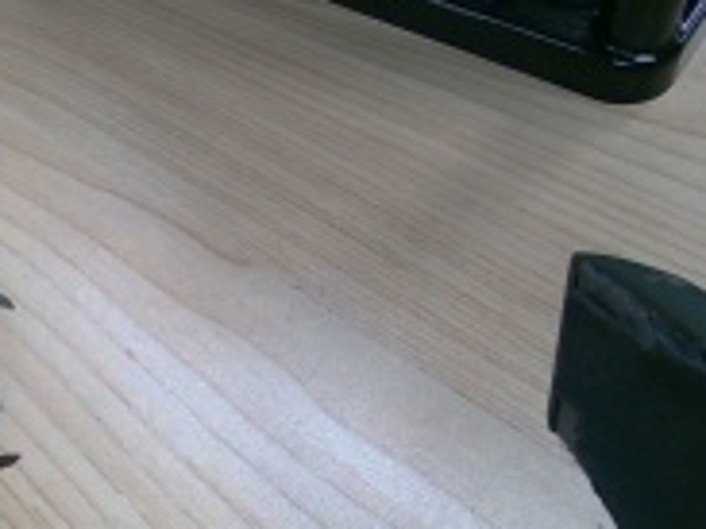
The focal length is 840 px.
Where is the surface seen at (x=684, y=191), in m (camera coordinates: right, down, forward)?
(0.072, -0.016, 0.203)

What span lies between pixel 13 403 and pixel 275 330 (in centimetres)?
6.2

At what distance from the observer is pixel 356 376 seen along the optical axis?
0.18 m

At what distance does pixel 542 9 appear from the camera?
0.22 m

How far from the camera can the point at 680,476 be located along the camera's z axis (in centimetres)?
8.4

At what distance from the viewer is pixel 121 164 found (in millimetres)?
217

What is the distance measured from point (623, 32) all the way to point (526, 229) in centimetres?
5.1

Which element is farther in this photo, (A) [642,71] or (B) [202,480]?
(A) [642,71]

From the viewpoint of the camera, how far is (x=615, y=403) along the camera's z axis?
9.3 centimetres

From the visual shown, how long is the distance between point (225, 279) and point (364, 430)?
49 millimetres

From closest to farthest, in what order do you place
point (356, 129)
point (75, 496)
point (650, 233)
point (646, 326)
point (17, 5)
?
point (646, 326) → point (75, 496) → point (650, 233) → point (356, 129) → point (17, 5)

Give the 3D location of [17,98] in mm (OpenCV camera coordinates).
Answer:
(-98, -49, 232)

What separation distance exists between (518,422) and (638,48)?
0.308 feet

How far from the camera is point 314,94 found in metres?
0.23

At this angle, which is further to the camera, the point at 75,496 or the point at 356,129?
the point at 356,129

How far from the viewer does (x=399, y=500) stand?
0.17m

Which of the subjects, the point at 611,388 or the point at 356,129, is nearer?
the point at 611,388

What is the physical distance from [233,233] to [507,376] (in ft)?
0.23

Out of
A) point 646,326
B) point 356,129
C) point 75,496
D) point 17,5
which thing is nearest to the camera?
point 646,326

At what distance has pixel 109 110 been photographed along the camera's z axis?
0.23 meters

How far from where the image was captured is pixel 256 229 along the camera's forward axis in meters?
0.20

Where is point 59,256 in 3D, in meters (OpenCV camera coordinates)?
(-0.074, -0.002, 0.202)
